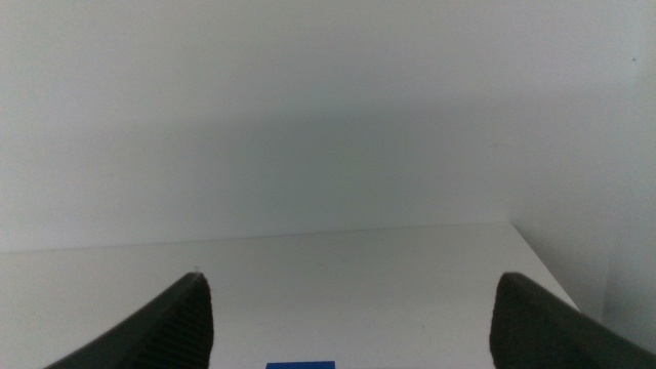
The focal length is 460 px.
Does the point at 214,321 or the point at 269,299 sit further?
the point at 269,299

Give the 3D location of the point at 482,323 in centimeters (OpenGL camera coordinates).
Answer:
(15.6, -13.2, -45.1)

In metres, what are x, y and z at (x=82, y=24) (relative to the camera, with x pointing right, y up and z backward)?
(-0.303, 0.207, -0.591)

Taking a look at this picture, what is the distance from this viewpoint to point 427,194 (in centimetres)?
64.3

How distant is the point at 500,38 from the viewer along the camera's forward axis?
1.874ft

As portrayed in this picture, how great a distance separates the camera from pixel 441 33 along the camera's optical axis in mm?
572

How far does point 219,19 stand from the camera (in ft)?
1.90

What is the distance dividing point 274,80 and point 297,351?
338mm

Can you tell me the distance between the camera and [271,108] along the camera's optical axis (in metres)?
0.61

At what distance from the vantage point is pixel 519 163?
62.2 cm

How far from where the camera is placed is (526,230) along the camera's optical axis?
2.143ft

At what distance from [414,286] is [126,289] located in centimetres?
34.8

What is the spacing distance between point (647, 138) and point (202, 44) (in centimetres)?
56.5

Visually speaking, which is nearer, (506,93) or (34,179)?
(506,93)

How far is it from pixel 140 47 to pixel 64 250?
328mm

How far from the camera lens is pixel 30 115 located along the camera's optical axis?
2.082 ft

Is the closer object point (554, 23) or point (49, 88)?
point (554, 23)
